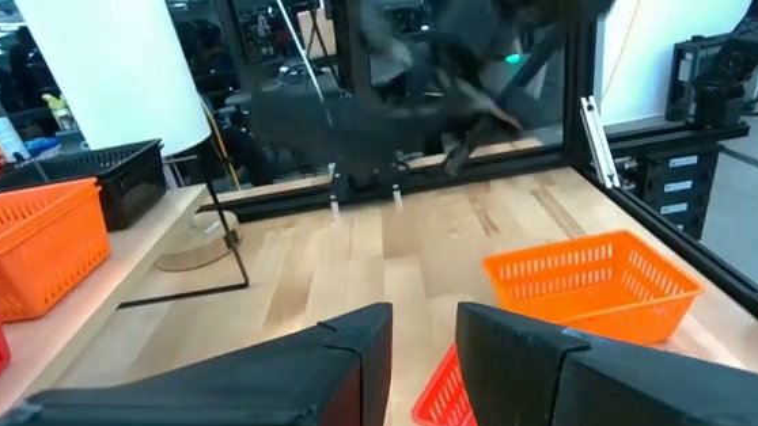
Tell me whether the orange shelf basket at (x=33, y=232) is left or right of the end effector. left
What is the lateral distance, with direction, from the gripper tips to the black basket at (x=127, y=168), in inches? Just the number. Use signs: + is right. -10.0
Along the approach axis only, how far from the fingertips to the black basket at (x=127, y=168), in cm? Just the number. 31.2
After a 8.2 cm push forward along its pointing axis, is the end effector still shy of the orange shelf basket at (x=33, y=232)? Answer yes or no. Yes.
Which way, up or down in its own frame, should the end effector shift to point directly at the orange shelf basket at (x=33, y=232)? down
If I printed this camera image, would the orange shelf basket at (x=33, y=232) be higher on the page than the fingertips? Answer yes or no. Yes.
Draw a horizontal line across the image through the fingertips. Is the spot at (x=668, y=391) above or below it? Below.
